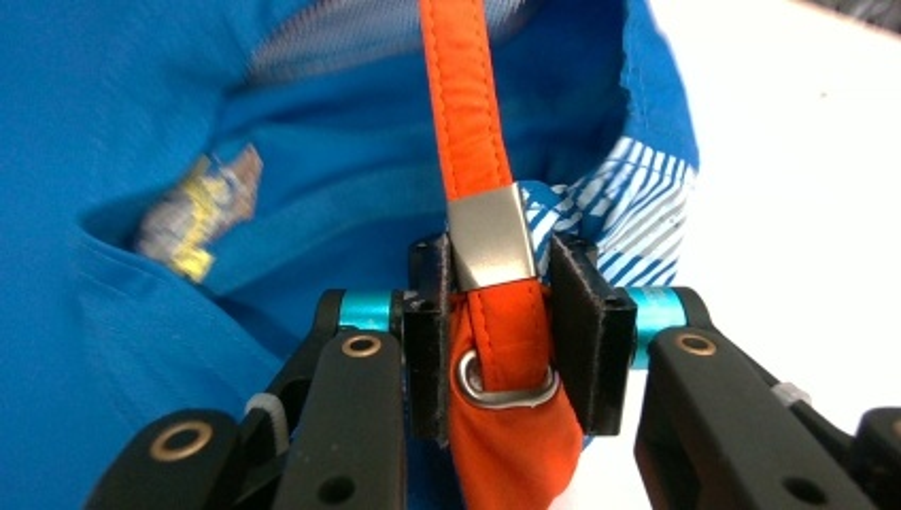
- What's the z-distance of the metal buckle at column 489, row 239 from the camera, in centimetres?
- ~9.4 centimetres
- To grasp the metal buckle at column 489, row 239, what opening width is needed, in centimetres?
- ~1.6 centimetres
